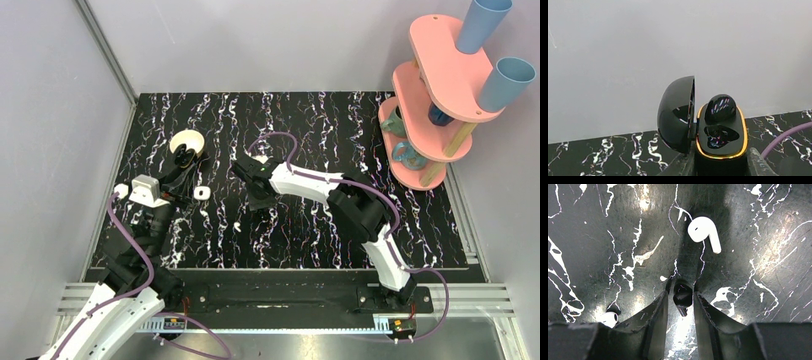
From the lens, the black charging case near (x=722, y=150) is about 4.9 inches away.
